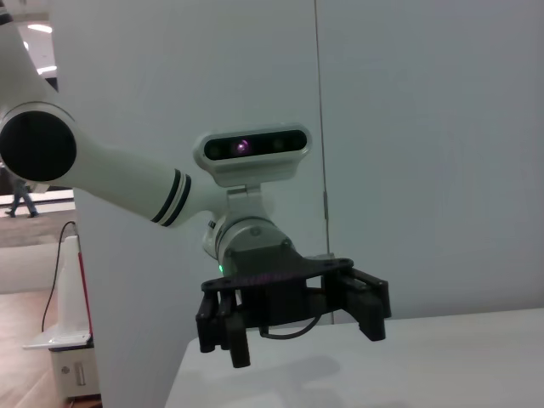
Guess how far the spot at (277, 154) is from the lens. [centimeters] about 40.0 cm
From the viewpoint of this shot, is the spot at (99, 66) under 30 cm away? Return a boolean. false
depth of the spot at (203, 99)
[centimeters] about 74.2 cm
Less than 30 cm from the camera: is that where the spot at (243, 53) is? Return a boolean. false
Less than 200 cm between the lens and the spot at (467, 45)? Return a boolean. true
